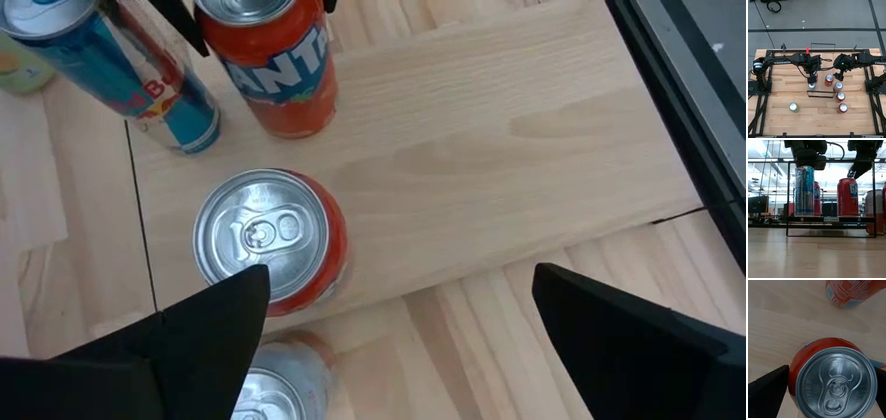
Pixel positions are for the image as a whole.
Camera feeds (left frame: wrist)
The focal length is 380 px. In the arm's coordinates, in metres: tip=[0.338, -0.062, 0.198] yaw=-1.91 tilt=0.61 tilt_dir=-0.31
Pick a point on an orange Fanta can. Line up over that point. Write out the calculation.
Orange Fanta can: pixel (274, 58)
Going straight down, the gripper lands at: (388, 296)
Offset right in the picture ≈ -0.061 m
Offset up in the picture ≈ 0.114 m
Picture right, in the arm's axes = (cos(yaw), sin(yaw)) = (cos(-1.91), sin(-1.91)) = (-0.333, -0.943)
Picture up, in the arm's axes = (-sin(yaw), cos(yaw)) = (0.943, -0.333)
Move = offset right × picture right + offset up × picture up = -0.061 × (-0.333, -0.943) + 0.114 × (0.943, -0.333) = (0.128, 0.020) m
New position = tip + move = (0.338, -0.062) + (0.128, 0.020) = (0.466, -0.042) m
Distance to move = √(0.128² + 0.020²) = 0.130 m
Lined up before moving (within 0.02 m)? 0.130 ≥ 0.02, so no
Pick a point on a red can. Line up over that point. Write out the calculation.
Red can: pixel (268, 238)
Going straight down, the gripper lands at: (388, 296)
Offset right in the picture ≈ -0.052 m
Offset up in the picture ≈ 0.018 m
Picture right, in the arm's axes = (cos(yaw), sin(yaw)) = (cos(-1.91), sin(-1.91)) = (-0.333, -0.943)
Picture up, in the arm's axes = (-sin(yaw), cos(yaw)) = (0.943, -0.333)
Move = offset right × picture right + offset up × picture up = -0.052 × (-0.333, -0.943) + 0.018 × (0.943, -0.333) = (0.034, 0.043) m
New position = tip + move = (0.338, -0.062) + (0.034, 0.043) = (0.372, -0.019) m
Distance to move = √(0.034² + 0.043²) = 0.055 m
Lined up before moving (within 0.02 m)? 0.055 ≥ 0.02, so no
